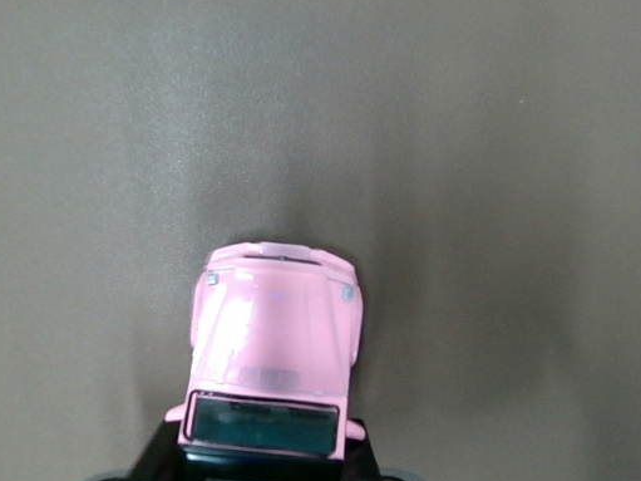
Q: Find the jeep. Give the pixel, then the depth in m.
A: [272, 334], 0.138 metres
